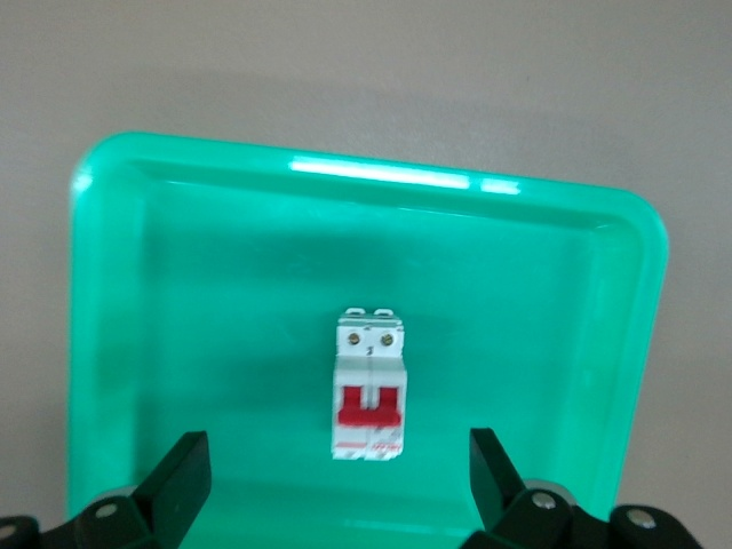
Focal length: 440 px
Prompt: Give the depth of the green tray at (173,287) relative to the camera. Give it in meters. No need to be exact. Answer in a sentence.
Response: The green tray at (173,287) sits 0.28 m from the camera.

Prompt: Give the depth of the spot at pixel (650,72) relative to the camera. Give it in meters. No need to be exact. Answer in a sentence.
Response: The spot at pixel (650,72) sits 0.26 m from the camera.

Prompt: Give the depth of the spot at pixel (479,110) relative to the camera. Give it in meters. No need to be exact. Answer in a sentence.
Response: The spot at pixel (479,110) sits 0.26 m from the camera.

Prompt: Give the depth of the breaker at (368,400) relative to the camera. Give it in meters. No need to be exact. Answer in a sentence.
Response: The breaker at (368,400) sits 0.22 m from the camera.

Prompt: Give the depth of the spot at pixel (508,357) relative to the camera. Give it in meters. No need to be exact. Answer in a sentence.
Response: The spot at pixel (508,357) sits 0.29 m from the camera.

